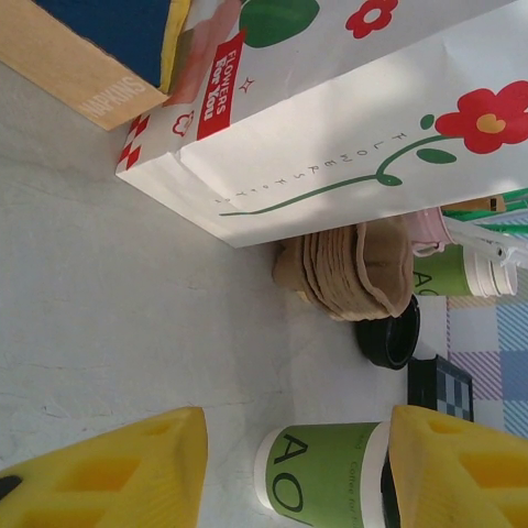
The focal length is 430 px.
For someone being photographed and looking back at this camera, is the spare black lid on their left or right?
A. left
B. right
A
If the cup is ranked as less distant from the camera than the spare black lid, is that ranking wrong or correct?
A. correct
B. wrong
A
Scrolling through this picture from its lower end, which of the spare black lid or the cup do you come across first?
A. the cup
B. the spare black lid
A
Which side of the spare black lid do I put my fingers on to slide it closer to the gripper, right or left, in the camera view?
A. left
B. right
B
